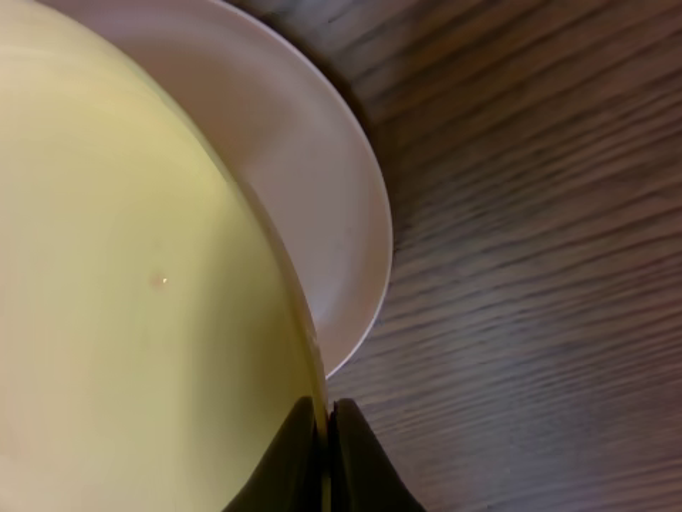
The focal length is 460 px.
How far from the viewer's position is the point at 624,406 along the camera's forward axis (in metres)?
0.229

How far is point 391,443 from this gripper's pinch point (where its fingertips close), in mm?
174

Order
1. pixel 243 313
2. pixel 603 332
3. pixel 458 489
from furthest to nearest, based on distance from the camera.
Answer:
pixel 458 489, pixel 603 332, pixel 243 313

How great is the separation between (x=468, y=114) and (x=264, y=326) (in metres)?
0.119

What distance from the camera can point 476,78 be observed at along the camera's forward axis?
16.6 cm

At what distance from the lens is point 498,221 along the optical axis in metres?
0.190

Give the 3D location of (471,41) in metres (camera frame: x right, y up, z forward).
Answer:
(0.045, 0.074, 0.161)

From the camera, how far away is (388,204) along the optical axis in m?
0.190

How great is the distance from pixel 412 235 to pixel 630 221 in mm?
85

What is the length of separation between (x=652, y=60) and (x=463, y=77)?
0.207ft

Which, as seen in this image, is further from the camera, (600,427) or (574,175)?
(600,427)

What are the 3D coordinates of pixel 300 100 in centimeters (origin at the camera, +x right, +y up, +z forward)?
(-1.5, 5.9, 17.3)

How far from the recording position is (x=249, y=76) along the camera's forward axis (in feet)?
0.555

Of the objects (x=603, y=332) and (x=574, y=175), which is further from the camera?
(x=603, y=332)

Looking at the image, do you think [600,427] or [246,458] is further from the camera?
[600,427]

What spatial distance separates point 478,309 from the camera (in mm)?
210

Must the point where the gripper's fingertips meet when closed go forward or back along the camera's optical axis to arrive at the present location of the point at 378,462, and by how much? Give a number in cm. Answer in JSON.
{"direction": "back", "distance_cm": 2.9}

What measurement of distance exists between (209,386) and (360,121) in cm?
11.3

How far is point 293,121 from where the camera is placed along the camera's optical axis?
17.6 cm

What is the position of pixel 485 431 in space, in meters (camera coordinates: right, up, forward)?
(0.075, -0.092, 0.243)

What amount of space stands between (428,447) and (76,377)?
19.0 centimetres

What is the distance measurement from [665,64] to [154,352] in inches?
7.35

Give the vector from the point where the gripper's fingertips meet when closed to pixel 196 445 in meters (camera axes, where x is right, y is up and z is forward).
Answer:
(-0.032, -0.013, 0.018)

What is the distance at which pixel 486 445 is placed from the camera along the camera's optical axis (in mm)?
248

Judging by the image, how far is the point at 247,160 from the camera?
184 millimetres

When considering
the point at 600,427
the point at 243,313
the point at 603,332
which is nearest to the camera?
the point at 243,313

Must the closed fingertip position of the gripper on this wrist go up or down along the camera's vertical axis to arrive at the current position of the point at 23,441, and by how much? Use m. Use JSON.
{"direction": "down", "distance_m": 0.021}
